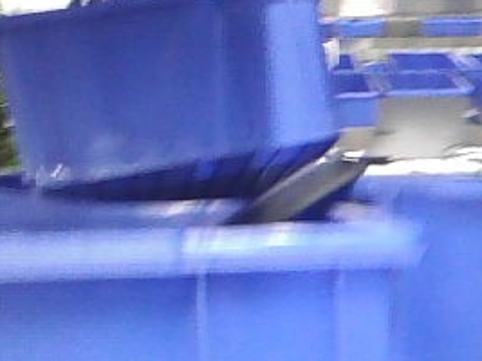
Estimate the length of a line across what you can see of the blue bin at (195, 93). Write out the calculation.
Real span: about 32.6 cm
Endpoints: (14, 115), (326, 78)
Span in the image = sqrt((326 - 14)^2 + (115 - 78)^2) = 314 px
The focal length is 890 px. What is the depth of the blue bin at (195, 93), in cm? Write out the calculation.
Depth = focal length * real span / span in the image = 890 * 32.6 / 314 = 92.4 cm
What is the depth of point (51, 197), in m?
0.901
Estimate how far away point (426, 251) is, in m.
0.706
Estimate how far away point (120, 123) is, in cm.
92.5
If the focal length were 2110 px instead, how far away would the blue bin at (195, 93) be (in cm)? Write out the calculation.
Depth = focal length * real span / span in the image = 2110 * 32.6 / 314 = 219.1 cm
